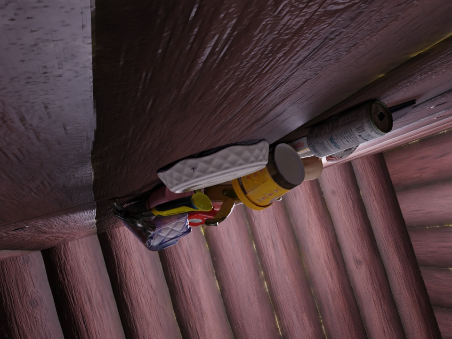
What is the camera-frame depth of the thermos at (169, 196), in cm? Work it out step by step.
Edge pixels: (147, 208), (193, 191)
Real size across the view ≈ 11.6 cm
Size in pixels = √((193 - 147)² + (208 - 191)²) = 49 px
Focal length ≈ 430 px
Depth = focal length × real size / size in pixels = 430 × 11.6 / 49 = 101.8 cm
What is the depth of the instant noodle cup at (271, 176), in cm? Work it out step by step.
Edge pixels: (241, 202), (298, 155)
Real size across the view ≈ 15.3 cm
Size in pixels = √((298 - 241)² + (202 - 155)²) = 74 px
Depth = focal length × real size / size in pixels = 430 × 15.3 / 74 = 88.9 cm
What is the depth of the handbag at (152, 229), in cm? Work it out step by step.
Edge pixels: (124, 225), (188, 214)
Real size across the view ≈ 17.1 cm
Size in pixels = √((188 - 124)² + (225 - 214)²) = 65 px
Depth = focal length × real size / size in pixels = 430 × 17.1 / 65 = 113.1 cm
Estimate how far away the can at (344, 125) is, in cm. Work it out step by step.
Edge pixels: (307, 146), (390, 112)
Real size across the view ≈ 15.0 cm
Size in pixels = √((390 - 307)² + (146 - 112)²) = 90 px
Depth = focal length × real size / size in pixels = 430 × 15.0 / 90 = 71.7 cm
